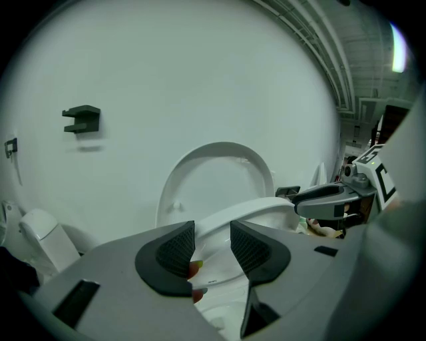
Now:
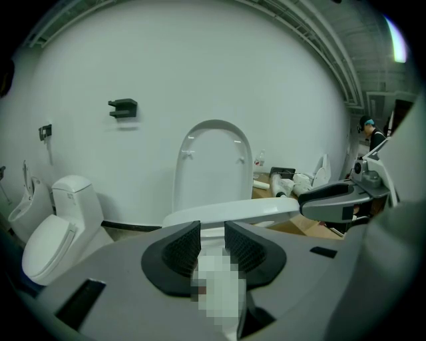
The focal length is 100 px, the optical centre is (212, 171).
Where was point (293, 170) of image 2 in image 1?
[298, 187]
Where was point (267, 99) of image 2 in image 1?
[275, 106]
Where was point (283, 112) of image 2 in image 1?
[291, 123]
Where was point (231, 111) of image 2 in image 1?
[234, 121]
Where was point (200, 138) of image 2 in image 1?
[195, 176]
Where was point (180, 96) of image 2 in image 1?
[161, 97]
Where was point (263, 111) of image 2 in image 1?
[272, 121]
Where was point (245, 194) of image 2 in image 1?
hidden
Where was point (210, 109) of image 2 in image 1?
[205, 117]
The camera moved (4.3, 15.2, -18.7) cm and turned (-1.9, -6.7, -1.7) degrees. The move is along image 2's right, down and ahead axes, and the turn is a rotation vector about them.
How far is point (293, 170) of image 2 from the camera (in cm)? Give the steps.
Match in image 1: (298, 187)
Lens distortion: too large to triangulate
Depth by eye: about 79.4 cm
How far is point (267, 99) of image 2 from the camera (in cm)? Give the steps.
Match in image 1: (275, 106)
Lens distortion: too large to triangulate
Depth by eye: about 63.9 cm
